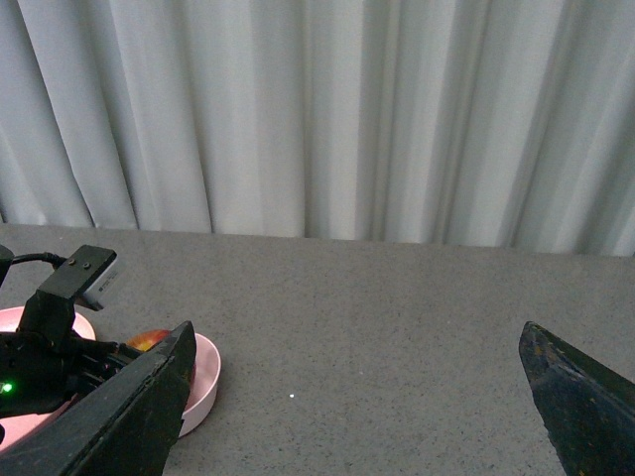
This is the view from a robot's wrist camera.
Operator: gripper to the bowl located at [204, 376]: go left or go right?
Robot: left
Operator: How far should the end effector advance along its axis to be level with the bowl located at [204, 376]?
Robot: approx. 8.8 in
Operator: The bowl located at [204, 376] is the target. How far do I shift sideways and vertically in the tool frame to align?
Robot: left by 5.2 in; down by 10.8 in
